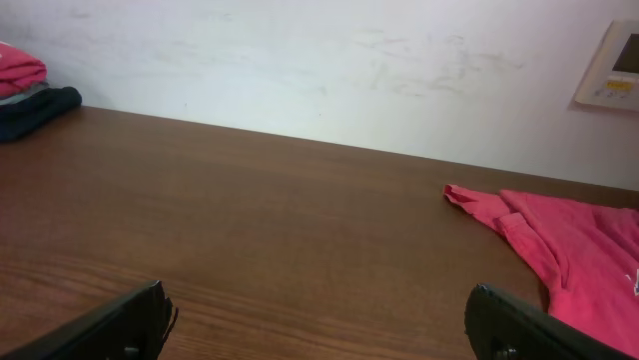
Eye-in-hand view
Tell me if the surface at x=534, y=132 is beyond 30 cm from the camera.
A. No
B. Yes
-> B. Yes
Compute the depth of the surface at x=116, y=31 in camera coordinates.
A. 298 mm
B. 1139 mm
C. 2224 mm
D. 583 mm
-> D. 583 mm
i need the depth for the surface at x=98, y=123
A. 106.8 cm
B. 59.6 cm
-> B. 59.6 cm
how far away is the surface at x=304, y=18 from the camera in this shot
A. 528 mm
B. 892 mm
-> A. 528 mm
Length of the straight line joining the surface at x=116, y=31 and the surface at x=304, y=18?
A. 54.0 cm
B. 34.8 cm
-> B. 34.8 cm
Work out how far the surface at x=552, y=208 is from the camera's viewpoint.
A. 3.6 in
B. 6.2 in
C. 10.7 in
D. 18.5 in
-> D. 18.5 in
